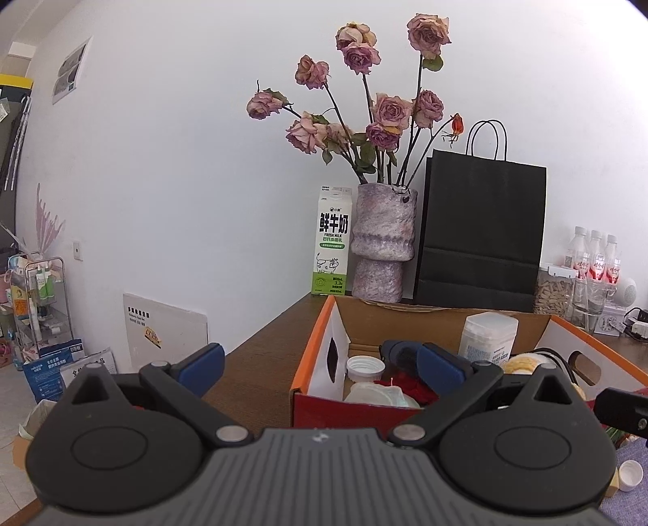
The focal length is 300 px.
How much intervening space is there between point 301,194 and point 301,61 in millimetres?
336

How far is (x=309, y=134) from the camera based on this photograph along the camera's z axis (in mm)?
483

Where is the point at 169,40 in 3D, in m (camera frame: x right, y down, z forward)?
(-0.578, -0.878, 0.788)

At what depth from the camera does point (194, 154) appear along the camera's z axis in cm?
81.4

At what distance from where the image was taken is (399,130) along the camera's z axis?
1.548 feet

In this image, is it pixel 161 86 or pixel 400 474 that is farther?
pixel 161 86

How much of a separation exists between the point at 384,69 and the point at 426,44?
1.031 ft

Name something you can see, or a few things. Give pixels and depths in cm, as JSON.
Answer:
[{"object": "white-capped jar", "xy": [365, 368], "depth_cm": 31.1}, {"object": "open cardboard box", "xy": [314, 336], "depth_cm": 24.8}]

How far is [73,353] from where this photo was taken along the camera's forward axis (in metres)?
1.038

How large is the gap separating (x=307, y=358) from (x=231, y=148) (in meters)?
0.740

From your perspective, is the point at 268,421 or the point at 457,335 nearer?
the point at 268,421

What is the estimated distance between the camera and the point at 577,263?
0.521 meters

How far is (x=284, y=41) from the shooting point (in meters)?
0.687

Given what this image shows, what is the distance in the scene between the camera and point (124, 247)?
37.64 inches

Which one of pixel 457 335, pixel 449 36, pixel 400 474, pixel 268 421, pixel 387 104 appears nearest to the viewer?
pixel 400 474

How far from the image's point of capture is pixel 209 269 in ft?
2.797

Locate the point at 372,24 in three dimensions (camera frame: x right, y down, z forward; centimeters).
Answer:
(13.8, -67.4, 61.5)

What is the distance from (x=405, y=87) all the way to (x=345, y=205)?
1.154 ft
